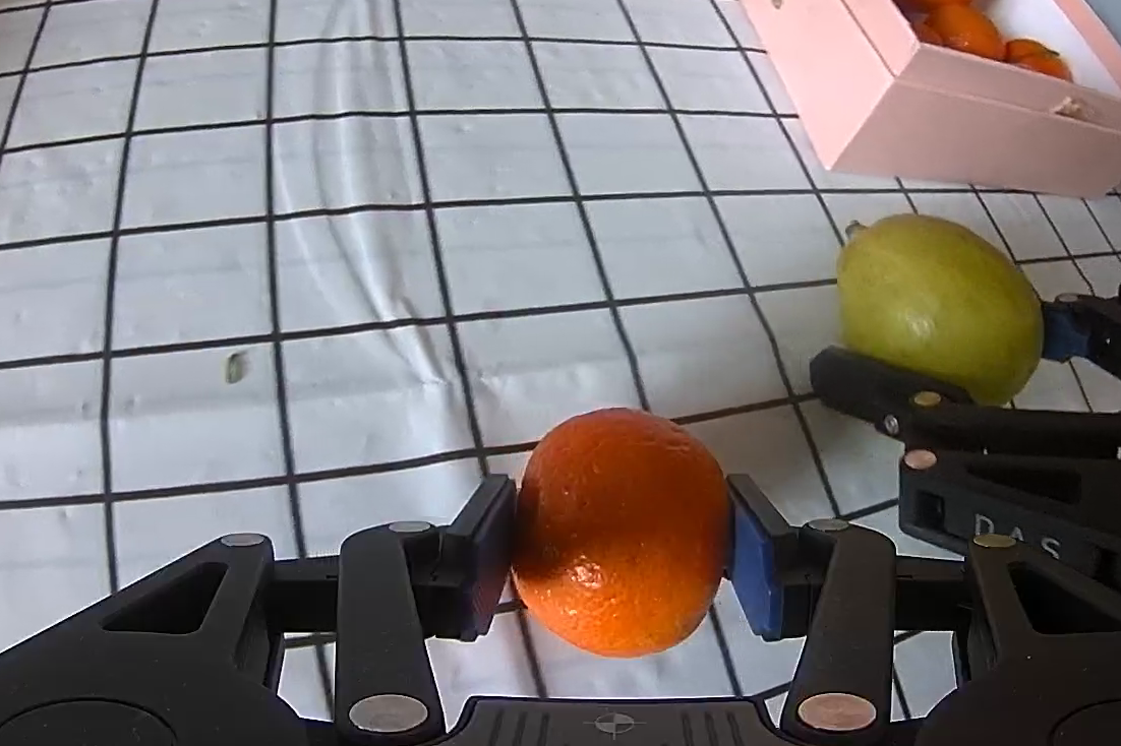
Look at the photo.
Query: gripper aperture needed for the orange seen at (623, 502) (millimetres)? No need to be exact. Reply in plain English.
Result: The orange seen at (623, 502) has a width of 37 mm.
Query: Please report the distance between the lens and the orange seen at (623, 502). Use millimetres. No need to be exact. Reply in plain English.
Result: The orange seen at (623, 502) is at a depth of 123 mm.
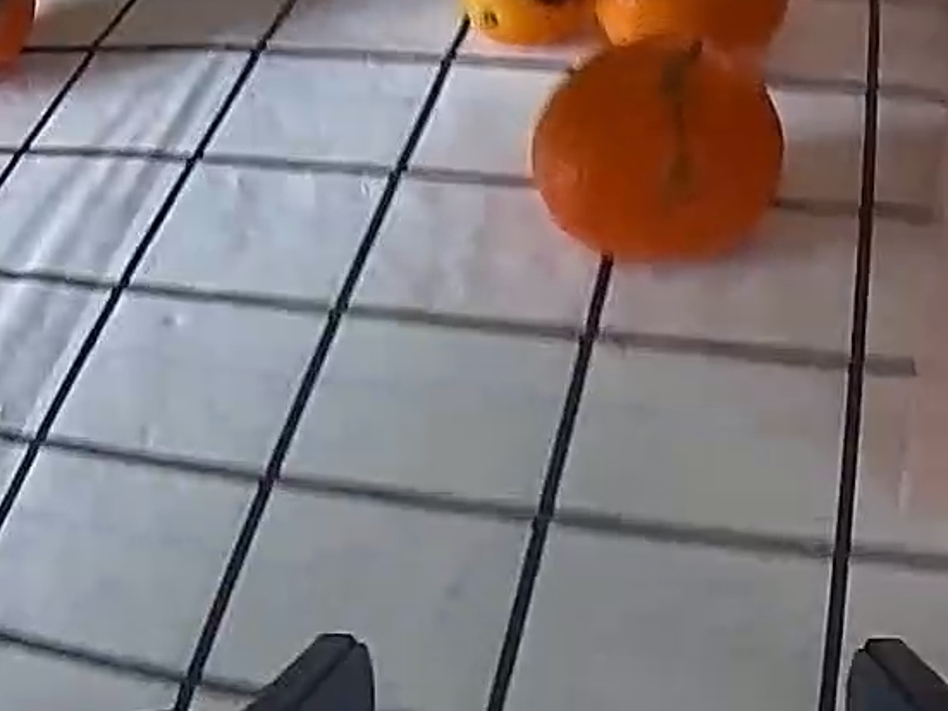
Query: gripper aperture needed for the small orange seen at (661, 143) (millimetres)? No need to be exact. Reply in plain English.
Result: The small orange seen at (661, 143) has a width of 44 mm.
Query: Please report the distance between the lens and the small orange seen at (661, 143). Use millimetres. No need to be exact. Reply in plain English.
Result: The small orange seen at (661, 143) is at a depth of 216 mm.
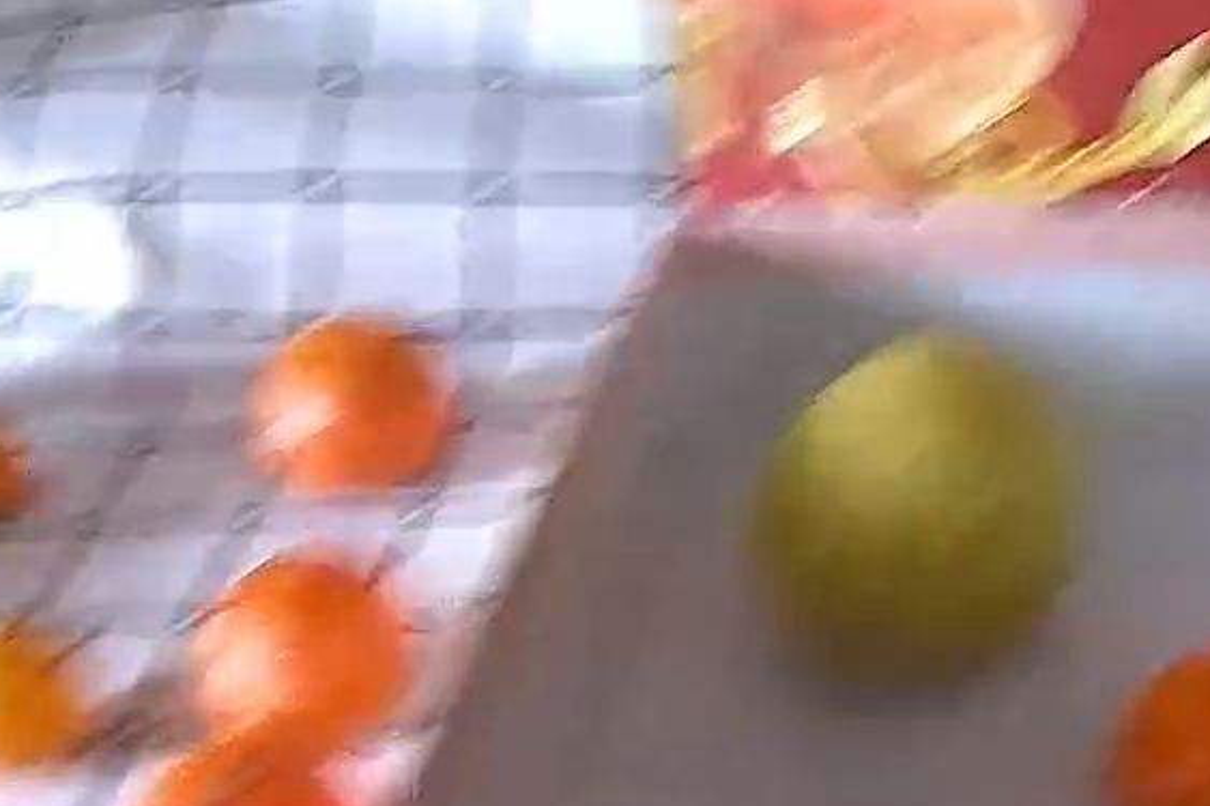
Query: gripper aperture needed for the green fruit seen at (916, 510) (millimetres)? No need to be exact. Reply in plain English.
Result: The green fruit seen at (916, 510) has a width of 66 mm.
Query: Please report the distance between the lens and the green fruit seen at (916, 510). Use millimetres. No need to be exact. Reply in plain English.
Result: The green fruit seen at (916, 510) is at a depth of 279 mm.
